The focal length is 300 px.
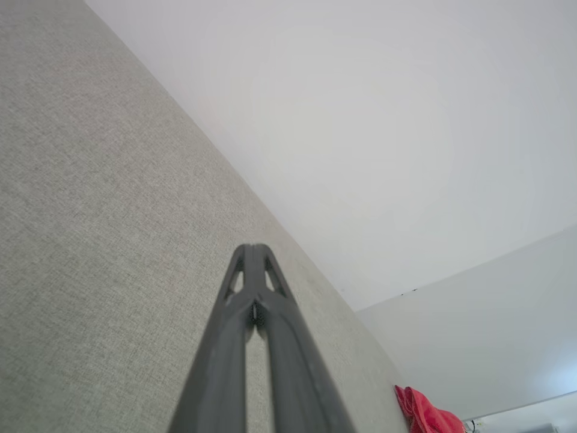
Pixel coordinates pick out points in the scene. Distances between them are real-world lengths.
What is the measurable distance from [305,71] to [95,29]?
1.106ft

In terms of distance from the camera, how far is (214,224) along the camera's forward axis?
29.8cm

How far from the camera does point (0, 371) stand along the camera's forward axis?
115 mm

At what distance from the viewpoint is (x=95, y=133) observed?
0.719ft

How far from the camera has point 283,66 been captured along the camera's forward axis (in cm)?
51.9

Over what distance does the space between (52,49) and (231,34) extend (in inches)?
12.62

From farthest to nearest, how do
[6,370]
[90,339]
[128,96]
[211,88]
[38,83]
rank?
[211,88], [128,96], [38,83], [90,339], [6,370]

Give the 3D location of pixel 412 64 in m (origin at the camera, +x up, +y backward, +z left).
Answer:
(0.258, -0.508, -0.206)

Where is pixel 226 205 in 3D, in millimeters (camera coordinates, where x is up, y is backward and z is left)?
(14, -341, 75)

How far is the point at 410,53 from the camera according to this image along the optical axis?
498 millimetres

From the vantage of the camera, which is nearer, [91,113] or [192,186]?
[91,113]

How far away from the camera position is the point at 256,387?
24.2 cm

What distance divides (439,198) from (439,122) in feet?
0.59

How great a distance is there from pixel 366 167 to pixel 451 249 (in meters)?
0.33

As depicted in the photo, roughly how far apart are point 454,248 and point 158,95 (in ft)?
2.44

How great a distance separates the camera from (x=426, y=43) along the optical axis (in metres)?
0.49

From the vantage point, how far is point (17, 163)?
154 millimetres

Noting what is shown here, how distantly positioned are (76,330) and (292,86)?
0.51m

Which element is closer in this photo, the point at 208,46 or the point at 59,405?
the point at 59,405

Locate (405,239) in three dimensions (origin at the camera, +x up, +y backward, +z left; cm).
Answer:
(-5.3, -75.2, -27.8)

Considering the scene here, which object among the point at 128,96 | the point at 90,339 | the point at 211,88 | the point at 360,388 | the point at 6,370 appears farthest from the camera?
the point at 211,88

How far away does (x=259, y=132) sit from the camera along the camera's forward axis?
1.918 ft

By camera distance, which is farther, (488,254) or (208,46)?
(488,254)
